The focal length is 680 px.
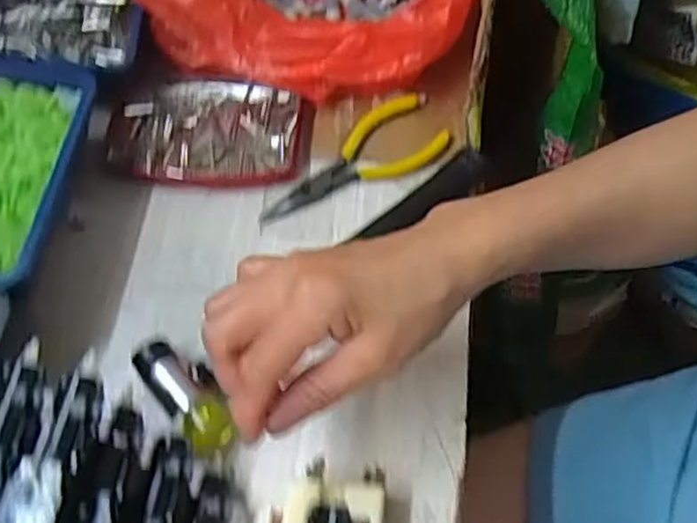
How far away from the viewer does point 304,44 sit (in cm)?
42.3

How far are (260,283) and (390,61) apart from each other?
0.20 meters

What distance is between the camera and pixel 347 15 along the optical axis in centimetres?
49.6

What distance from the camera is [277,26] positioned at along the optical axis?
0.42m

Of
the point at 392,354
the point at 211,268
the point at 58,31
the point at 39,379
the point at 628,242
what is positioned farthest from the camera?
the point at 58,31

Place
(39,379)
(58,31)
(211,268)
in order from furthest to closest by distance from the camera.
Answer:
(58,31) > (211,268) > (39,379)

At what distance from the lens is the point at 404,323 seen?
0.27 metres

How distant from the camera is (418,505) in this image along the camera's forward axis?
0.33 metres

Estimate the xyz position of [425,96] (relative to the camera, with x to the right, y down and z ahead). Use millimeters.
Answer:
(51, -110, 452)

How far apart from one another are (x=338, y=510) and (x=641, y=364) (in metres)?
0.77

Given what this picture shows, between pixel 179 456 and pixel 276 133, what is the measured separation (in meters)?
0.21

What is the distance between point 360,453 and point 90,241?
0.20 metres

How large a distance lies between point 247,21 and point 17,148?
15.4cm

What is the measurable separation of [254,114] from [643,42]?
32.9cm

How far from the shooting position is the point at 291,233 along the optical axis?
16.28 inches

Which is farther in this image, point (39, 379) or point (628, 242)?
point (628, 242)

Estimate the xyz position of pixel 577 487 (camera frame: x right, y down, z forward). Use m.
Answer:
(0.150, 0.147, 0.438)

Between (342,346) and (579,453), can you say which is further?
(579,453)

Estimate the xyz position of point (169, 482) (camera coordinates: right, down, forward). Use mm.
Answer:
(-81, 101, 316)

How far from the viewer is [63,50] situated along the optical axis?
0.46 metres

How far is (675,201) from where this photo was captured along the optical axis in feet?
1.06

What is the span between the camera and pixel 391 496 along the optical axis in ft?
1.09
